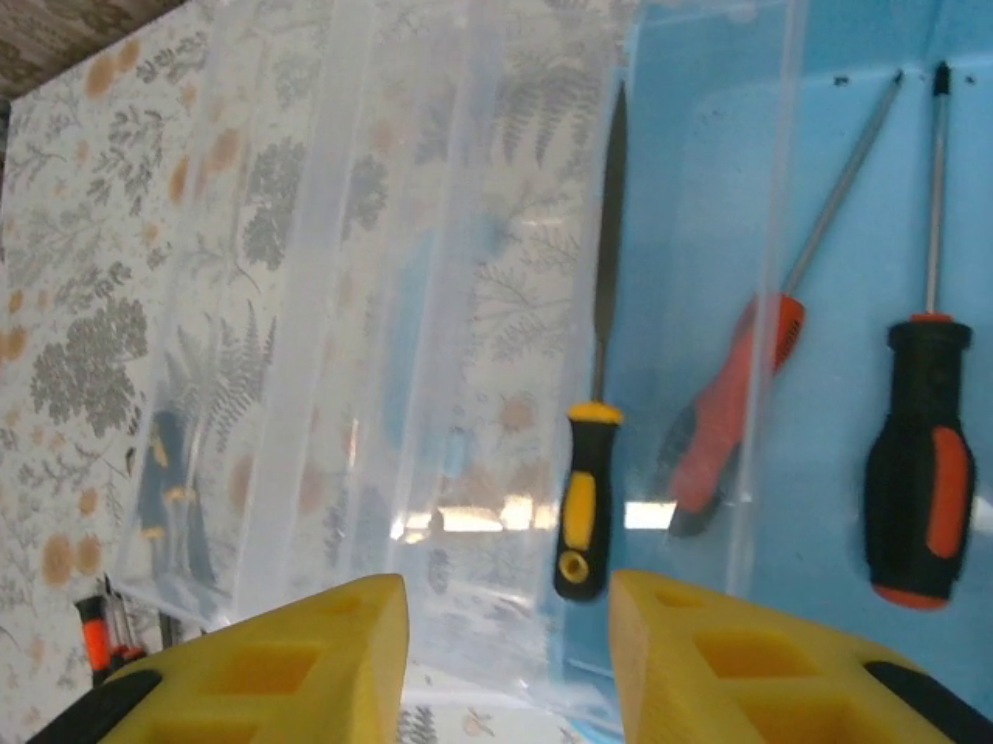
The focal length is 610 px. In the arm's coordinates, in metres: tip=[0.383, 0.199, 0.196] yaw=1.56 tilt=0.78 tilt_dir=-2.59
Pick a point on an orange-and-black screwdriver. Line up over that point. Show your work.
Orange-and-black screwdriver: pixel (922, 465)
Spot straight below the gripper: (708, 531)
Offset right in the image ≈ 0.074 m
Offset up in the image ≈ 0.024 m
Image right, in the arm's axes = (cos(yaw), sin(yaw)) = (cos(1.56), sin(1.56)) = (0.011, 1.000)
Image up, in the arm's axes = (-sin(yaw), cos(yaw)) = (-1.000, 0.011)
Move = offset right × image right + offset up × image up = 0.074 × (0.011, 1.000) + 0.024 × (-1.000, 0.011) = (-0.023, 0.074) m
Goal = tip + move = (0.383, 0.199) + (-0.023, 0.074) = (0.360, 0.273) m
Length of the move = √((-0.023)² + 0.074²) = 0.077 m
Lined up already (within 0.02 m)? 0.077 ≥ 0.02, so no
